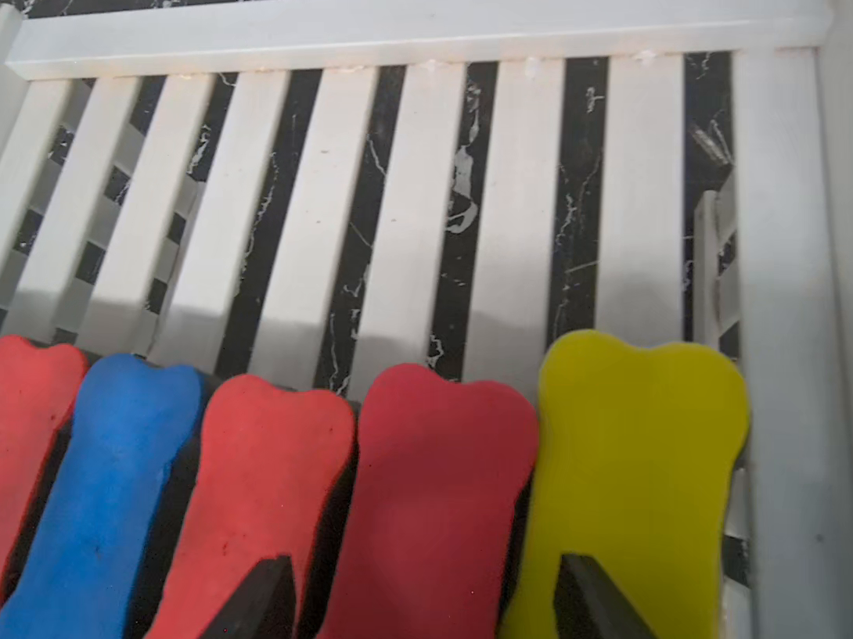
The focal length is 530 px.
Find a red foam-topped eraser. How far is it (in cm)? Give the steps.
Pixel: (430, 458)
Edges: (340, 552), (506, 577)
Apparent size = sqrt((506 - 340)^2 + (577 - 552)^2) = 168 px
Actual size ≈ 3.2 cm
Distance from the camera = focal length * actual size / apparent size = 530 * 3.2 / 168 = 10.1 cm
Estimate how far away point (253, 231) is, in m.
0.175
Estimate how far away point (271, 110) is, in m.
0.175
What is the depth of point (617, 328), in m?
0.127
